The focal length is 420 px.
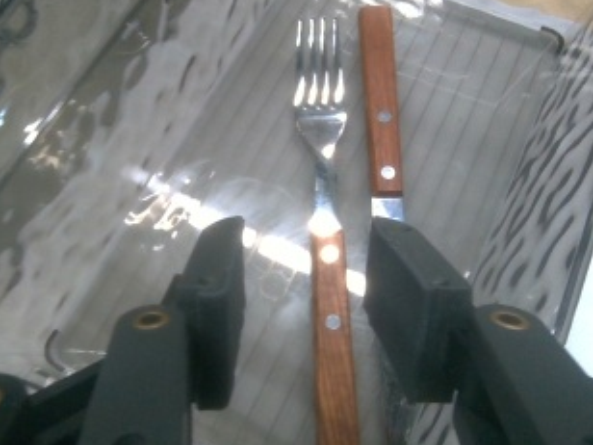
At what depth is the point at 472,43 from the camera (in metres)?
0.222

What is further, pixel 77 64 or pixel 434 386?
pixel 77 64

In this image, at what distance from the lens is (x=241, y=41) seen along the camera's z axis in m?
0.213

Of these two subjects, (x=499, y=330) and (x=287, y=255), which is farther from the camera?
(x=287, y=255)

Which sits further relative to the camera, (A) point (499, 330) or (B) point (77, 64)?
(B) point (77, 64)

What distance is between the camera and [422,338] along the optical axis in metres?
0.074

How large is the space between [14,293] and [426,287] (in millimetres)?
135

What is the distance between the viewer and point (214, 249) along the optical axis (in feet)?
0.283

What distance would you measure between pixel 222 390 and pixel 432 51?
0.670ft

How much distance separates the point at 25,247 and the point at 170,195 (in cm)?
7.1

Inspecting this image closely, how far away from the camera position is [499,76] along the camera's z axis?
0.216 metres

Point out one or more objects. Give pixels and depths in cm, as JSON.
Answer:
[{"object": "wooden handle", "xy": [382, 97], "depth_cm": 19.7}, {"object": "fork", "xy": [324, 135], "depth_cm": 20.3}]

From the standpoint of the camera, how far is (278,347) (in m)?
0.174

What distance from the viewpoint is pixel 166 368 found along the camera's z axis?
5.7 centimetres

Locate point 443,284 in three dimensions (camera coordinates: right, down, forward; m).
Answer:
(0.025, 0.010, 0.073)

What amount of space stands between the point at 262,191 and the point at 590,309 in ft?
0.488

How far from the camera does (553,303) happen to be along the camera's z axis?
114mm

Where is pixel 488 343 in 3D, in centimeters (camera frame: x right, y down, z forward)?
(2.9, 1.8, 6.5)
